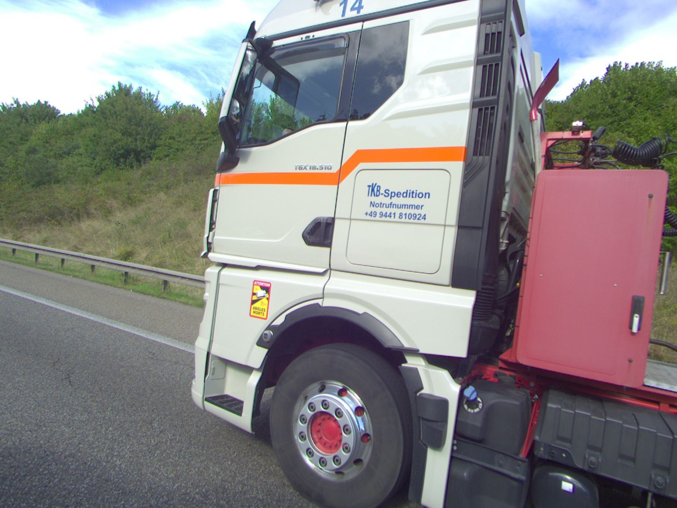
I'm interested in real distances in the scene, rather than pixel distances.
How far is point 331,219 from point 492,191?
0.98m

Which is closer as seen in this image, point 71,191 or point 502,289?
point 502,289

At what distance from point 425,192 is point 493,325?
2.61 feet

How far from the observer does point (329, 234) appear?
2.67 meters

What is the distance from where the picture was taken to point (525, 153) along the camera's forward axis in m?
2.13

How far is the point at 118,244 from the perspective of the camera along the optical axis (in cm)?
2049

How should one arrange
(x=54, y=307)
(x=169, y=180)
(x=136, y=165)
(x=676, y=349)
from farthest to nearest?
1. (x=136, y=165)
2. (x=169, y=180)
3. (x=54, y=307)
4. (x=676, y=349)

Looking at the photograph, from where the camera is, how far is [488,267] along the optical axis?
2171 mm

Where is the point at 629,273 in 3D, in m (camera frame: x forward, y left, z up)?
(2.11, -1.47, -0.10)

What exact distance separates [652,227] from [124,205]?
27884mm

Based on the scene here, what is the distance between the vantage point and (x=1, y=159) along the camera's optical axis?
42.1 metres

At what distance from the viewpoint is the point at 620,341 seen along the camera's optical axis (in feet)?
6.89

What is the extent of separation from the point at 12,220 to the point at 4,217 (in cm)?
173

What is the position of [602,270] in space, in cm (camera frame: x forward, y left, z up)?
(218, -138, -8)

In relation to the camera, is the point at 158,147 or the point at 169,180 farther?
the point at 158,147

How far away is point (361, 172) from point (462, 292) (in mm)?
930

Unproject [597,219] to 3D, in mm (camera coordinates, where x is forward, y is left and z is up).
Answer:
(2212, -1368, 177)

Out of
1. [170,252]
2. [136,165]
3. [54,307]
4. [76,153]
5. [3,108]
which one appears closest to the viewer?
[54,307]

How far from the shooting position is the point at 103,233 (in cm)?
2209

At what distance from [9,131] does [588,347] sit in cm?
6344

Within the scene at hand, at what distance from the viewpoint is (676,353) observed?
78.5 inches

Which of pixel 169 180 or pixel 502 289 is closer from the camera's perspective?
pixel 502 289

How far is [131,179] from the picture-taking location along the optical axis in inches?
1191
